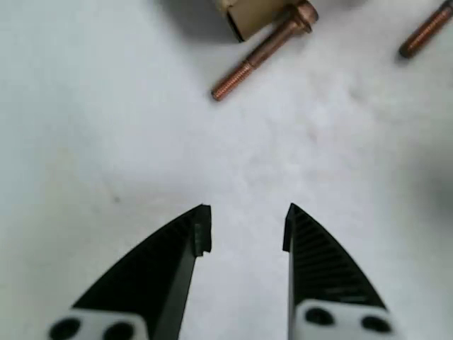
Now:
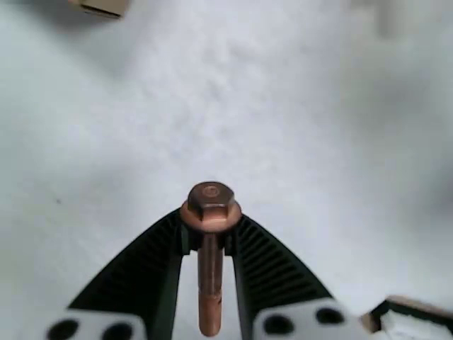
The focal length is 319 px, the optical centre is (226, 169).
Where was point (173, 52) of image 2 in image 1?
[280, 86]
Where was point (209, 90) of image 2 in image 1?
[304, 130]
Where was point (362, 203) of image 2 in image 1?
[446, 299]
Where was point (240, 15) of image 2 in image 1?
[357, 67]
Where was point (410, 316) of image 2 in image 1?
out of view
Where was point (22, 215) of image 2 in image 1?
[75, 208]
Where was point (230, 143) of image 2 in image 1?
[311, 190]
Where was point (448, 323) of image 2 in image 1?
out of view
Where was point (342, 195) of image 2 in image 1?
[426, 283]
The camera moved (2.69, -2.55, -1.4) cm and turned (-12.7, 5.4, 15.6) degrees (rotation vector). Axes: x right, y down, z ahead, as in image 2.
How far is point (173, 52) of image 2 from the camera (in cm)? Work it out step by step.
Match in image 1: (280, 86)
Lens distortion: small
With the camera's turn undone = (280, 86) rotated by (12.7, -5.4, -15.6) degrees = (217, -2)
Disparity in y = -2 - 52 = -54 px
Pixels from centre = -2 - 169 = -171 px
Depth = (focal length · move down - pixels from centre · move ahead) / disparity = (319 · (-2.55) - (-171) · (-1.4)) / (-54) = (-813.45 - 239.4) / (-54) = -1052.85 / (-54) = 19.5 cm
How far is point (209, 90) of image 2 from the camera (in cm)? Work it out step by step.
Match in image 1: (304, 130)
Lens distortion: small
With the camera's turn undone = (304, 130) rotated by (12.7, -5.4, -15.6) degrees = (253, 40)
Disparity in y = 40 - 90 = -50 px
Pixels from centre = 40 - 169 = -129 px
Depth = (focal length · move down - pixels from centre · move ahead) / disparity = (319 · (-2.55) - (-129) · (-1.4)) / (-50) = (-813.45 - 180.6) / (-50) = -994.05 / (-50) = 19.9 cm
